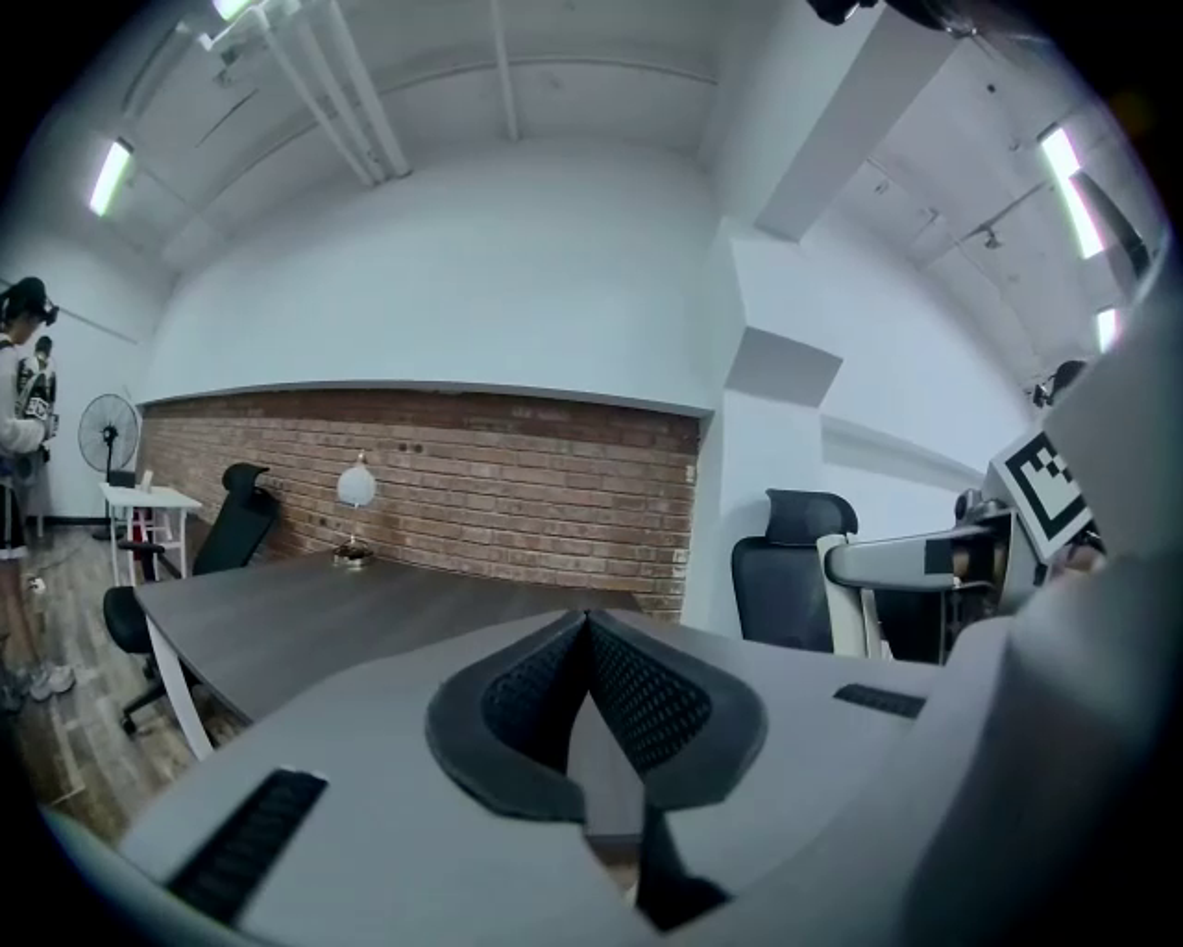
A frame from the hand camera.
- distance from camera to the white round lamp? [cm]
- About 78.5cm
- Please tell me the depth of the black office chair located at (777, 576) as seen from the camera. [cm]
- About 67.6cm
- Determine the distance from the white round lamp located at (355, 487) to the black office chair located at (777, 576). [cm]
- About 134.4cm
